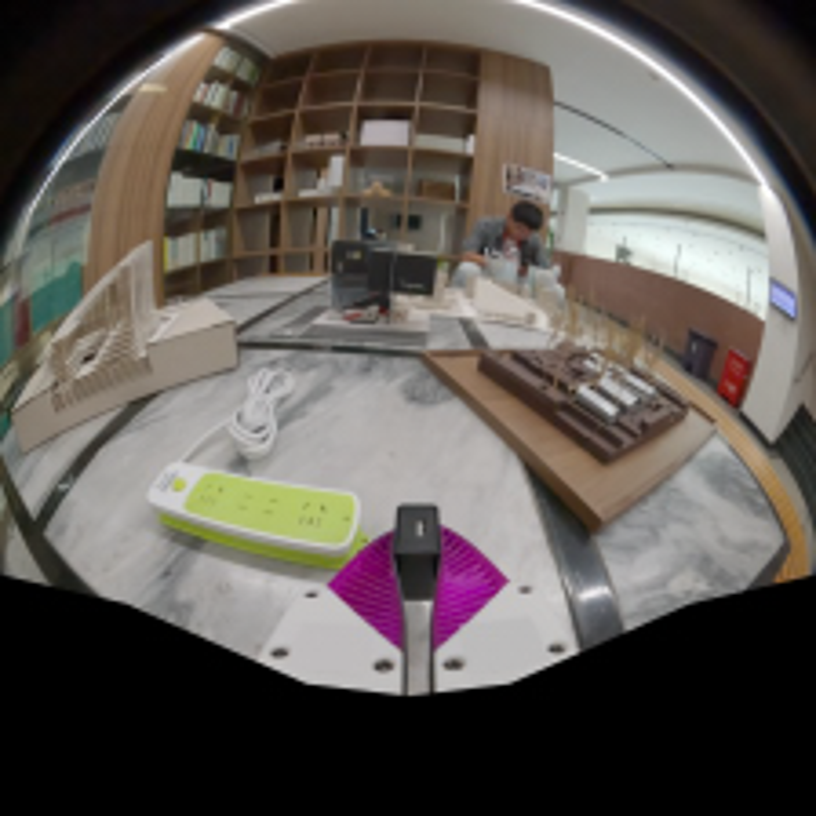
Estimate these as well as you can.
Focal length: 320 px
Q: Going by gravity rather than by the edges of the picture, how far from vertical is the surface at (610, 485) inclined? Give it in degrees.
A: 90
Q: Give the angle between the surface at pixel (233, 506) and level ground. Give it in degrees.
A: 1
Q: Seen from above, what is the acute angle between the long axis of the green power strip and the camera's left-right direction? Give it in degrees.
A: 1
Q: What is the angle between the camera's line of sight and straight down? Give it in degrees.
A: 60
